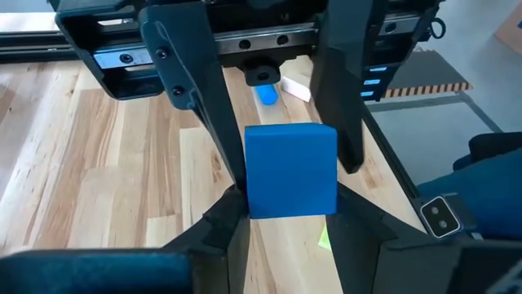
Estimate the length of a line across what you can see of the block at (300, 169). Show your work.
Actual size ≈ 3.0 cm
Opposite edges: (247, 172), (336, 168)
Apparent size = √((336 − 247)² + (172 − 168)²) = 89 px
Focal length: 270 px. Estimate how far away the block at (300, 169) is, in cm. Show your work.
Depth = focal length × actual size / apparent size = 270 × 3.0 / 89 = 9.1 cm
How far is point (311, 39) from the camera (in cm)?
12.7
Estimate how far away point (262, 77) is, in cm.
15.6
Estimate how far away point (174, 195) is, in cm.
35.0
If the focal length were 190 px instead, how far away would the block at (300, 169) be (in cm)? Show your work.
Depth = focal length × actual size / apparent size = 190 × 3.0 / 89 = 6.4 cm
